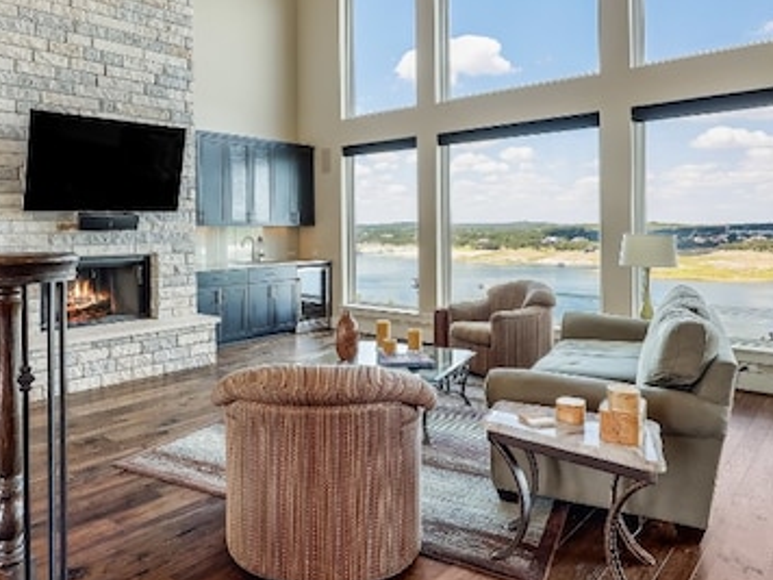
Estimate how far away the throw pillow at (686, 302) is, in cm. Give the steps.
Edge pixels: (656, 310), (715, 314)
Physical span: about 34.8 cm
Span in pixels = sqrt((715 - 656)^2 + (314 - 310)^2) = 59 px
Focal length: about 650 px
Distance = focal length * physical span / span in pixels = 650 * 34.8 / 59 = 383.4 cm
